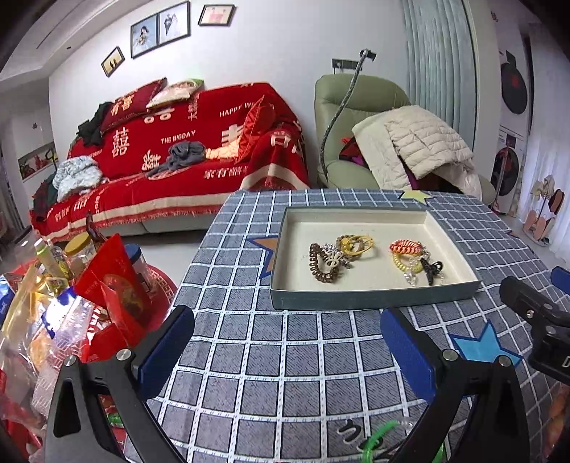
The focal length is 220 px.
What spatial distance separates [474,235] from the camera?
35.9cm

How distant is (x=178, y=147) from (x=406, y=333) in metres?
1.539

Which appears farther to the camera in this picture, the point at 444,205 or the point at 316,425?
the point at 444,205

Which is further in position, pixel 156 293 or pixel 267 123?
pixel 267 123

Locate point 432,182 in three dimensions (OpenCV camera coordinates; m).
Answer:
(0.573, -0.198, 0.726)

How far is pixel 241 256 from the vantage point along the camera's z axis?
0.354 metres

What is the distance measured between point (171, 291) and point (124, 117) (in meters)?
1.782

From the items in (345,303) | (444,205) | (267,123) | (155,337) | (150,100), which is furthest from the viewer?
(150,100)

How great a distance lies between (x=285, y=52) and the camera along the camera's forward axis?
1.405m

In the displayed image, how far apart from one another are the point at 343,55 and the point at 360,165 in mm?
1277

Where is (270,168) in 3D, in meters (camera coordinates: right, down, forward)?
(-0.065, -0.286, 0.986)

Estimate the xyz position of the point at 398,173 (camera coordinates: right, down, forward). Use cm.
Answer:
(41.2, -21.7, 72.5)

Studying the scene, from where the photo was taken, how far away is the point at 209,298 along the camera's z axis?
0.280 m

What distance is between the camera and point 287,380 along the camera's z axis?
18.3cm

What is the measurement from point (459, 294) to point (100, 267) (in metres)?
0.650

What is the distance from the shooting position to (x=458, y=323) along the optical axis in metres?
0.204

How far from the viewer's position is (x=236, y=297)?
0.923 feet

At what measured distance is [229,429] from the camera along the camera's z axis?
137 millimetres

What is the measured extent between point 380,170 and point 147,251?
143.0cm

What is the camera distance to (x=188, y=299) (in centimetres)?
27.9

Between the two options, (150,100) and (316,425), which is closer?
(316,425)

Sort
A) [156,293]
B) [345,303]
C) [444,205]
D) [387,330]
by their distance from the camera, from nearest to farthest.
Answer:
[387,330], [345,303], [444,205], [156,293]

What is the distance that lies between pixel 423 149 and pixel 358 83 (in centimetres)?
85.6
